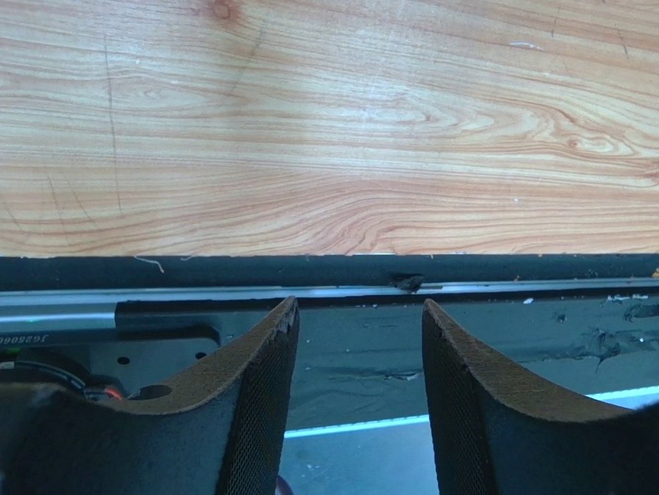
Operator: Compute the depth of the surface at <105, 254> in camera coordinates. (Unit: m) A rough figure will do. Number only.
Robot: 0.22
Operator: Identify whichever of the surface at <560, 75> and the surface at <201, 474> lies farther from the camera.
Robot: surface at <560, 75>
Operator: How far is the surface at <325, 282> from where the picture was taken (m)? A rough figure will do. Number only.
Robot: 0.28
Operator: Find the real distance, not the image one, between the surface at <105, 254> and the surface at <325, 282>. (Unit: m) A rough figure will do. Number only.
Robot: 0.12
